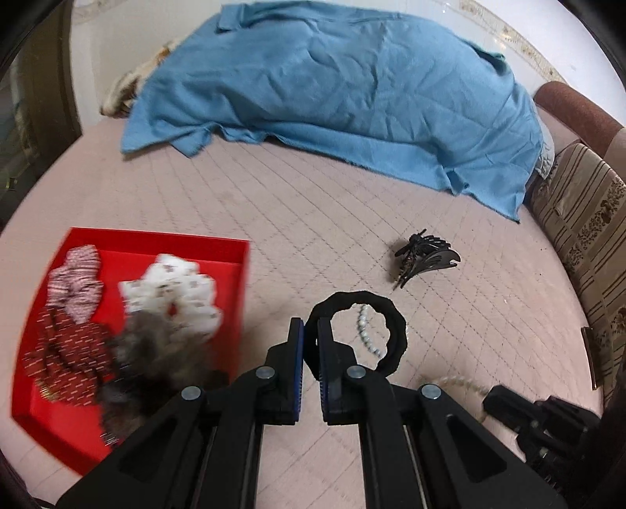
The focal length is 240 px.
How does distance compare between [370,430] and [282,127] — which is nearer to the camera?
[370,430]

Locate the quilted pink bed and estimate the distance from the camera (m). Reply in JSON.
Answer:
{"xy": [273, 188], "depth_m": 0.325}

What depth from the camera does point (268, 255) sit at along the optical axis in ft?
0.832

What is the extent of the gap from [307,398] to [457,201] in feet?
1.484

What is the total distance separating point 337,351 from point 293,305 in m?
0.133

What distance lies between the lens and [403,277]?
9.87 inches

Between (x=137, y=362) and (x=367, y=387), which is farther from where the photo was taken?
(x=137, y=362)

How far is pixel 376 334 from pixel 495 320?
193 mm

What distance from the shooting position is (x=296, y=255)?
0.853 feet

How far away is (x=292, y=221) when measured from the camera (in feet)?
0.951

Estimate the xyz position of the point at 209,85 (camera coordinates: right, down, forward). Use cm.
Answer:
(-19.2, -33.4, 33.2)

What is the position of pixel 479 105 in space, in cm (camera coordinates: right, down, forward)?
(35.4, -32.9, 33.0)

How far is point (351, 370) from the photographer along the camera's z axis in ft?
0.255

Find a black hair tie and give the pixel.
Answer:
[366, 313]

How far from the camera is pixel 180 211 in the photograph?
269 millimetres

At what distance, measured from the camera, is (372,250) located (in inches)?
11.21

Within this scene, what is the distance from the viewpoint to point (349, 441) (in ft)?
0.498

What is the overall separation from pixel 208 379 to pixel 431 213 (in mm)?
384
